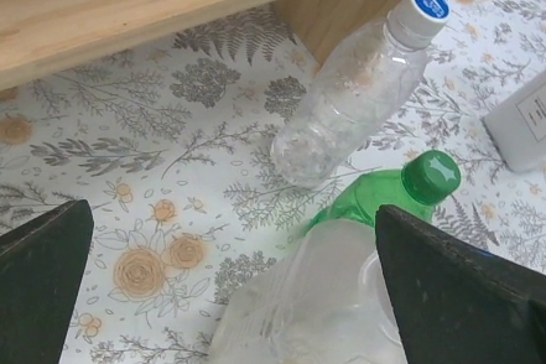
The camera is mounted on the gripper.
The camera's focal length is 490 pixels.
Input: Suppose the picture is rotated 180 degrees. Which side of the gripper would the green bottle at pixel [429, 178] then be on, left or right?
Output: left
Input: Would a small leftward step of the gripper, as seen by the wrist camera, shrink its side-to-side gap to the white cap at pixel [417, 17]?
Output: no
